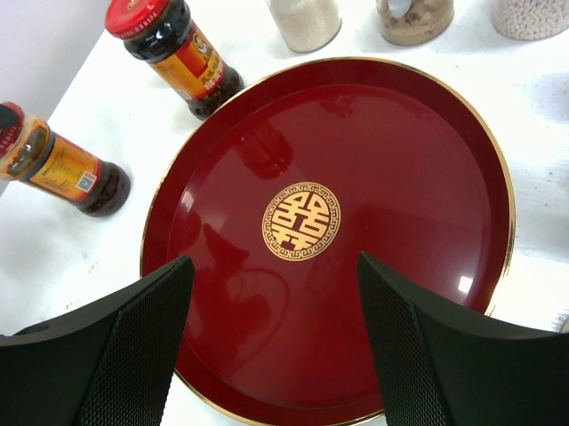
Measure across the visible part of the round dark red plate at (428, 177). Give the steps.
Real span ≈ 29.1 cm
Edges: (179, 376), (465, 100)
Span in the image = √((465 - 179)² + (376 - 100)²) = 397 px
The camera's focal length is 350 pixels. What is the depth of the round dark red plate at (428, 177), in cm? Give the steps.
Distance from the camera = focal length · real span / span in the image = 350 · 29.1 / 397 = 25.7 cm
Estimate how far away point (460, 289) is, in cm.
22.4
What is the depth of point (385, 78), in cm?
29.9
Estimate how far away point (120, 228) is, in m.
0.390
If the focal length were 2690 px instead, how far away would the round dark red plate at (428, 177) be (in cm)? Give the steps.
Distance from the camera = focal length · real span / span in the image = 2690 · 29.1 / 397 = 197.2 cm
